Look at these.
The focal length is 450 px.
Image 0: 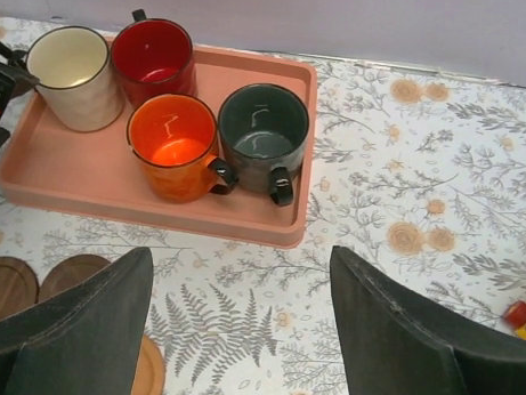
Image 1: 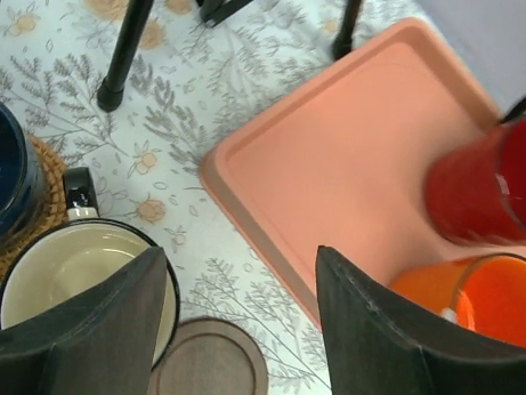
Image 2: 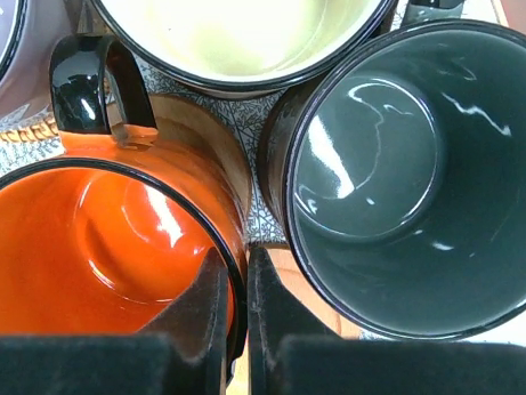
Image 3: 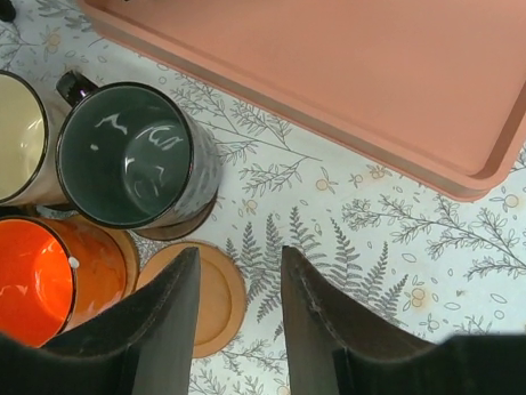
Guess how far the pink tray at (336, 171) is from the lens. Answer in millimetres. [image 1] Looks like 357 mm.
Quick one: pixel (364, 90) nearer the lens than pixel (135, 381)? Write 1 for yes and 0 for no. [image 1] 0
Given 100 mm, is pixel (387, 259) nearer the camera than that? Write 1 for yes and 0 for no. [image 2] 0
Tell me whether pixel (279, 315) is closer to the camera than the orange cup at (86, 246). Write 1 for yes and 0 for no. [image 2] 1
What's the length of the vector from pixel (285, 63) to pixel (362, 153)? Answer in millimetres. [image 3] 89 mm or so.
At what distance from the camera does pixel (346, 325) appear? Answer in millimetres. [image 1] About 105 mm from the camera.
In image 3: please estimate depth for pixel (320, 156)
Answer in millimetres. About 347 mm from the camera.
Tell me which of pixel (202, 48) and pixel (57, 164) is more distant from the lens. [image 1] I think pixel (202, 48).
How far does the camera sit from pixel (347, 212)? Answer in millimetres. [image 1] Looks like 352 mm.
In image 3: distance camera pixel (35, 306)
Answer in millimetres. Depth: 340 mm.
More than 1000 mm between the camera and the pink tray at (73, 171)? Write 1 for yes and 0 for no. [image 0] 0
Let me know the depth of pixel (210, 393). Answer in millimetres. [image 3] About 347 mm from the camera.
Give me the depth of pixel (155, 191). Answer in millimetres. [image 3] Looks like 350 mm.
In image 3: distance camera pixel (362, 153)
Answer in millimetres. Estimated at 341 mm.
